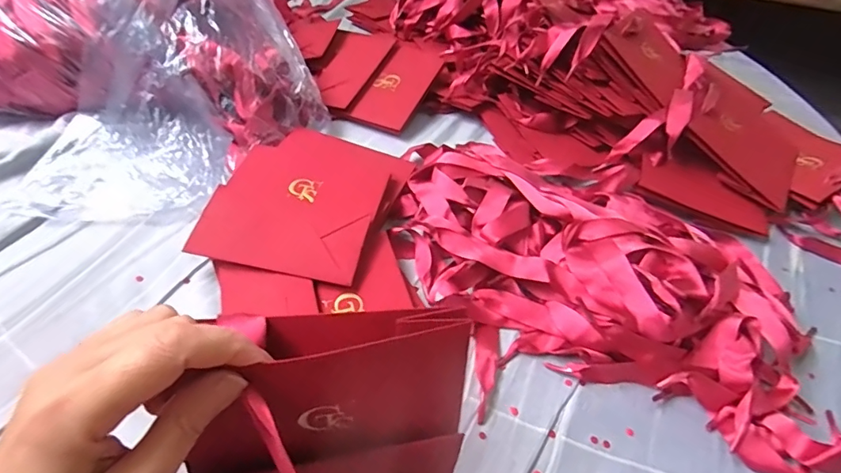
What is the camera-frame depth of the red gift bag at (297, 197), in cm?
43.5
